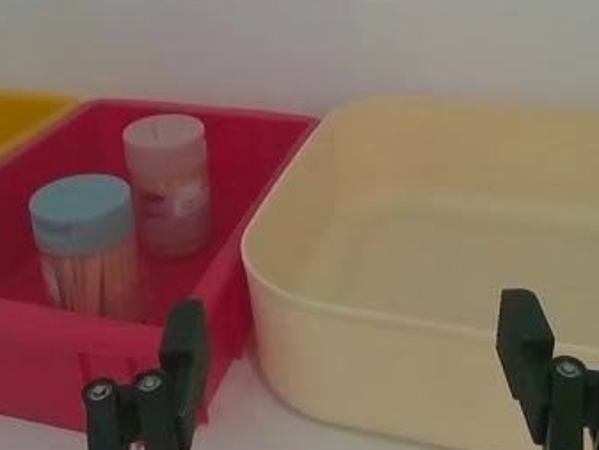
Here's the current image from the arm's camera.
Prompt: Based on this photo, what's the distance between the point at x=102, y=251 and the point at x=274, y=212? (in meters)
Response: ~0.090 meters

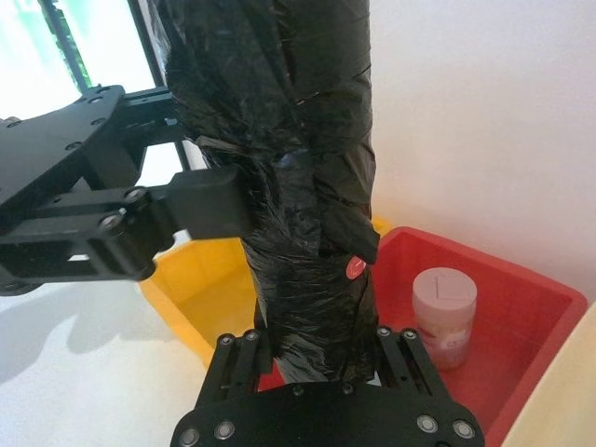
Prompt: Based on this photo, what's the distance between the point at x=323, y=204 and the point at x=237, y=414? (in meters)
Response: ~0.065 meters

